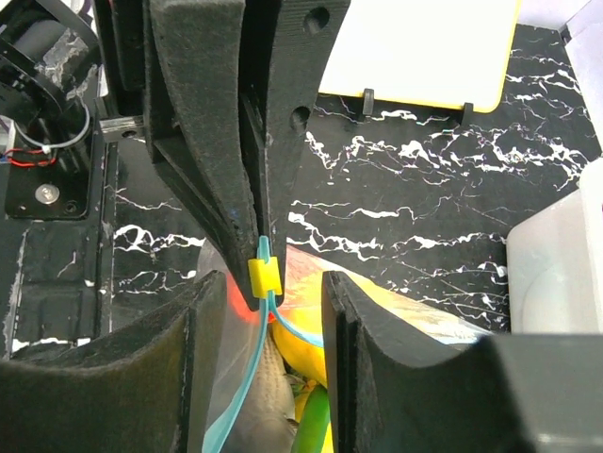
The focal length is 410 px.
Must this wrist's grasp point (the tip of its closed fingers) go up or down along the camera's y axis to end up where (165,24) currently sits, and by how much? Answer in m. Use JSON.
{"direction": "up", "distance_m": 0.066}

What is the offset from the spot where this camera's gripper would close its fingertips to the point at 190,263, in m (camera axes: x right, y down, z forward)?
(-0.098, 0.018, 0.250)

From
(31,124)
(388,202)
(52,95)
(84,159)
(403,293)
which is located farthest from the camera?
(388,202)

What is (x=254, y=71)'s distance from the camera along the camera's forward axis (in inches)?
4.84

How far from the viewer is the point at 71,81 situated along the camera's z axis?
1.007 ft

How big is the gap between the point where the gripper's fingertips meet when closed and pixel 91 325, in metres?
0.283

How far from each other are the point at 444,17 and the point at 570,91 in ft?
1.026

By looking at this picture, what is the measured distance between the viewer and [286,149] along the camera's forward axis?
139 mm

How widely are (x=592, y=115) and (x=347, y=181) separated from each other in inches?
18.59

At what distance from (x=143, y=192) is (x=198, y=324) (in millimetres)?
343

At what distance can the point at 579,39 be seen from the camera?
711 millimetres

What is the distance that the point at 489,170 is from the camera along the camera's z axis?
0.557m

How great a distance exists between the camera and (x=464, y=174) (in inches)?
21.29

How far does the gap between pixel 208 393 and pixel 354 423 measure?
50mm

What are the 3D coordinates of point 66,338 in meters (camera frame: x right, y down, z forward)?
(-0.205, 0.097, 0.349)

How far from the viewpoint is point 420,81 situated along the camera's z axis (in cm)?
51.7

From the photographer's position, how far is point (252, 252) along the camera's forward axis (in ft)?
0.496

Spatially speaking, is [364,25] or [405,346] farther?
[364,25]

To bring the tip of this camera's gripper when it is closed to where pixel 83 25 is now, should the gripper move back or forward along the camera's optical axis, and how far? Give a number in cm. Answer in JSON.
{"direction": "forward", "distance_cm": 15.7}

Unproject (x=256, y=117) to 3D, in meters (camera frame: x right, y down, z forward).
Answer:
(-0.015, -0.035, 0.132)

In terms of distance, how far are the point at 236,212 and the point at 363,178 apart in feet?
1.204

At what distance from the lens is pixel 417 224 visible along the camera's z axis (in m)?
0.493

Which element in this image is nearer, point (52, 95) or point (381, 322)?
point (381, 322)

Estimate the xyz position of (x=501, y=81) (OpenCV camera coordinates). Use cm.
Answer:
(26.7, -19.3, 54.7)

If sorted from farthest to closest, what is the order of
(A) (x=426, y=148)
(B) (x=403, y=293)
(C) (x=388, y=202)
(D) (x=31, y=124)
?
(A) (x=426, y=148) → (C) (x=388, y=202) → (B) (x=403, y=293) → (D) (x=31, y=124)

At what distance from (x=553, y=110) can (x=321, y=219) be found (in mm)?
445

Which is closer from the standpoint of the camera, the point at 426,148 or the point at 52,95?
the point at 52,95
